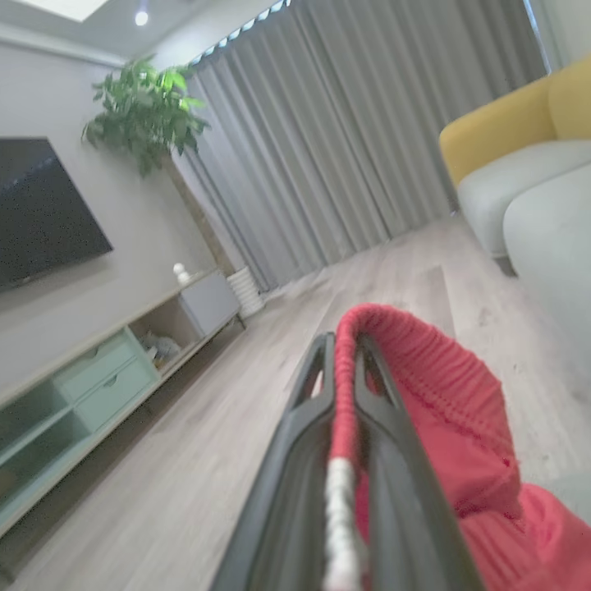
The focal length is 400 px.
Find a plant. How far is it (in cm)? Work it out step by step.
Position in the image: (145, 107)
Endpoints: (90, 142), (187, 93)
Size in the image = √((187 − 90)² + (142 − 93)²) = 109 px
Real size ≈ 75.6 cm
Depth = focal length × real size / size in the image = 400 × 75.6 / 109 = 277.4 cm
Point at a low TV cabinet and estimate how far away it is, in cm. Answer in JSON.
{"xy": [63, 410], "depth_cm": 159.5}
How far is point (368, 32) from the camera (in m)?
3.078
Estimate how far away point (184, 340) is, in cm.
250.1
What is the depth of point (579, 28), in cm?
226.1
